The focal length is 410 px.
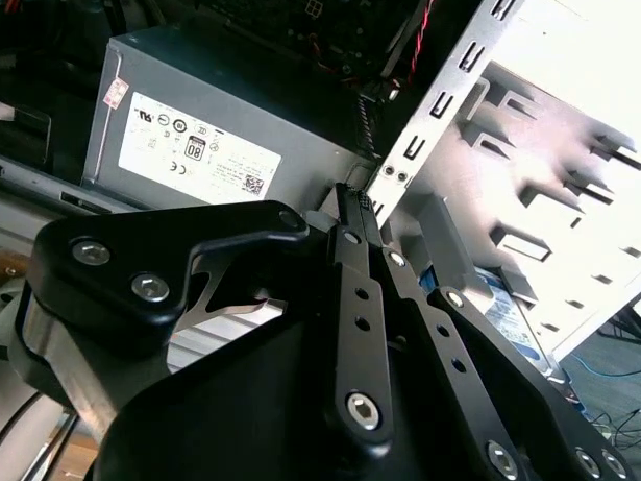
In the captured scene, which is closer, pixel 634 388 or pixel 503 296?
pixel 503 296

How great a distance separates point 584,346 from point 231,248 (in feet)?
6.07

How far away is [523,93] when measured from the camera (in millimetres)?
334

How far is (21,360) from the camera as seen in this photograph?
3.35 inches

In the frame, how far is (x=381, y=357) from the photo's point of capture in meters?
0.08

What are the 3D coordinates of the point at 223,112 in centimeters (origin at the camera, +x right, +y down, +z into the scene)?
(-4.7, -6.2, 19.9)

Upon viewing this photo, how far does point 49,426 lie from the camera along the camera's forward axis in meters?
0.40

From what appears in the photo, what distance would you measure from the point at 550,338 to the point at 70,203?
1.667 ft

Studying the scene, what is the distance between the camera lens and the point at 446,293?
118 mm

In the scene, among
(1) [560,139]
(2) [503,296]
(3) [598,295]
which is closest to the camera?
(1) [560,139]

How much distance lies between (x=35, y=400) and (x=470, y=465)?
0.46 meters

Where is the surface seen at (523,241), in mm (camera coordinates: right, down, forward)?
(198, 1, 401)

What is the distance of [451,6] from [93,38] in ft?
0.93

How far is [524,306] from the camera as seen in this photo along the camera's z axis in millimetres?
397

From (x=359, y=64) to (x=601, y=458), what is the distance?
29.2 centimetres

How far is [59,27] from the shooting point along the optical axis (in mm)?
306

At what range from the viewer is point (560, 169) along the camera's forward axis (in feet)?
1.21

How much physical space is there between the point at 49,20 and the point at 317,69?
0.663 ft

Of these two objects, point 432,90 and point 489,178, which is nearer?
point 432,90

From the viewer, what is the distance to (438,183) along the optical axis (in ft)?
1.25

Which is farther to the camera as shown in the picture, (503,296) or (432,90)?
(503,296)

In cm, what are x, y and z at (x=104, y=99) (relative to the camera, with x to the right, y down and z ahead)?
(-10.5, -6.8, 19.7)

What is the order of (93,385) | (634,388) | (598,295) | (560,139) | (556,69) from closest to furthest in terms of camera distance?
(93,385) < (556,69) < (560,139) < (598,295) < (634,388)
